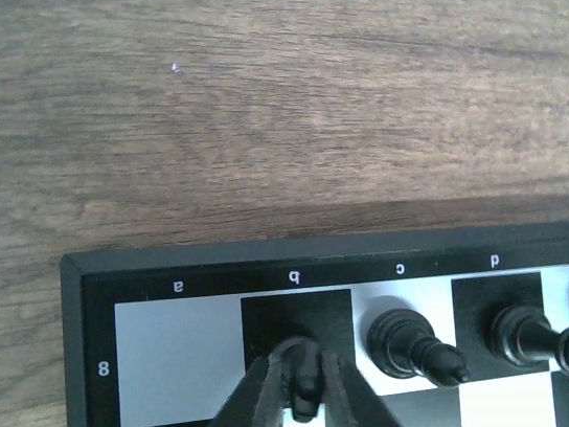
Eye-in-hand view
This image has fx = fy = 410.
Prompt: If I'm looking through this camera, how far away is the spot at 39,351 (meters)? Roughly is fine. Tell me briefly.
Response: Looks like 0.12 metres.

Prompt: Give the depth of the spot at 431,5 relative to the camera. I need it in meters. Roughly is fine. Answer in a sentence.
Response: It's roughly 0.15 metres from the lens.

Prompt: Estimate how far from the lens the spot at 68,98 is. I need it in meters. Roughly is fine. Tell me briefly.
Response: Estimated at 0.13 metres.

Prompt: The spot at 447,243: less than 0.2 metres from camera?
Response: Yes.

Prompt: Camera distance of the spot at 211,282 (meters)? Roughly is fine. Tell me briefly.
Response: 0.11 metres.

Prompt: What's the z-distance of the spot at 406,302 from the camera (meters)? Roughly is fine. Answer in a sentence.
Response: It's 0.12 metres away.

